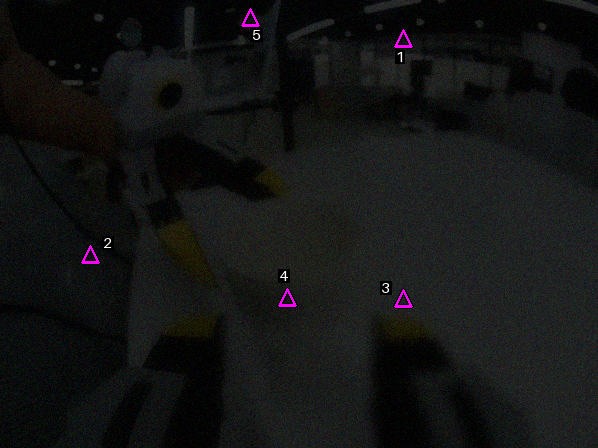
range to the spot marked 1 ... 171.9 inches.
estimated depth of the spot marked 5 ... 155.4 inches.
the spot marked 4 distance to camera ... 3.9 inches.
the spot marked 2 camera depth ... 8.6 inches.
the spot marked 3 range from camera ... 8.6 inches.
